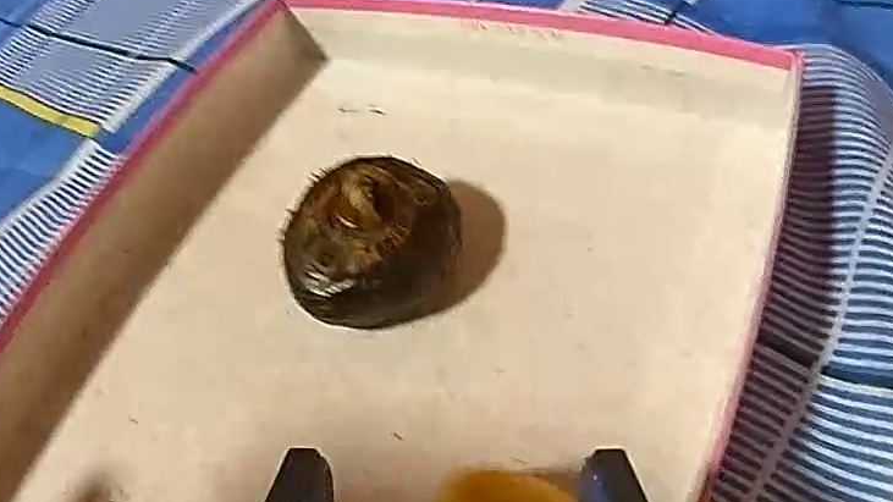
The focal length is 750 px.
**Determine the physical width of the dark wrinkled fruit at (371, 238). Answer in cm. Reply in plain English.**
The true width of the dark wrinkled fruit at (371, 238) is 4.7cm.

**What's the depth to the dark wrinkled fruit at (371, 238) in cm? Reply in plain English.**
Relative to the camera, the dark wrinkled fruit at (371, 238) sits at a depth of 18.8cm.

